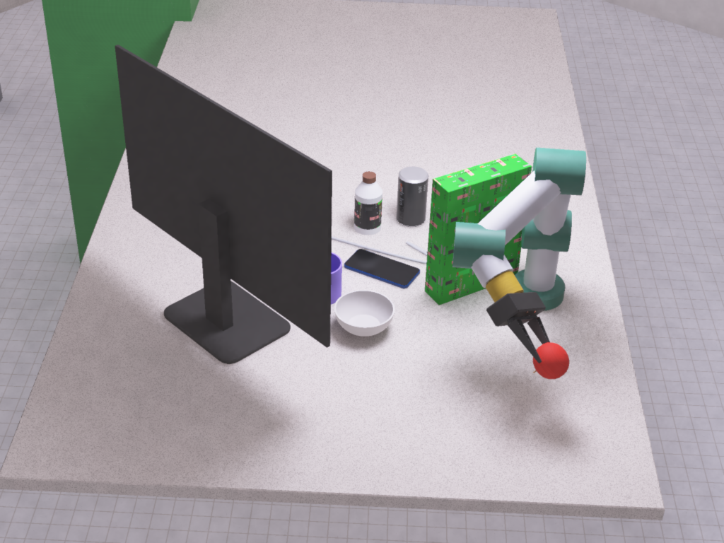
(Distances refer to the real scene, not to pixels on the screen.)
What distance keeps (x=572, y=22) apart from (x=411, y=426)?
3948 millimetres

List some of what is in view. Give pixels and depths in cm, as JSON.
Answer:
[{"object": "bottle", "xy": [368, 205], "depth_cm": 255.0}]

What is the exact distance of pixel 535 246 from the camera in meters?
2.320

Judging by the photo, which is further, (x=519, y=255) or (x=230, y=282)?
(x=519, y=255)

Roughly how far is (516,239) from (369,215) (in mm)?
338

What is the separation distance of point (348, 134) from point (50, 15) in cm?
108.4

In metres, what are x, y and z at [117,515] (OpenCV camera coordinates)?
(-0.647, 0.647, 3.138)

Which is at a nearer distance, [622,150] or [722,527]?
[722,527]

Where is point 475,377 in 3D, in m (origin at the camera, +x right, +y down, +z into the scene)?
(0.214, 0.199, 2.233)

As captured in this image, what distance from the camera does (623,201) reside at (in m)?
4.424

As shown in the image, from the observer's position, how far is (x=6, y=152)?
459.1cm

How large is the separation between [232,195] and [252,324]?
0.313m

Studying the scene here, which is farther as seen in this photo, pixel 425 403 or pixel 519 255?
pixel 519 255

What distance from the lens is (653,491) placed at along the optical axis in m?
2.012

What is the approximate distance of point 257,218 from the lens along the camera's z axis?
6.882 feet

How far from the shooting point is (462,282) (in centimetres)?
240.3

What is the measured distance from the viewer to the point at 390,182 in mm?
2771

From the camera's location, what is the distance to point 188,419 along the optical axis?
2.122 metres
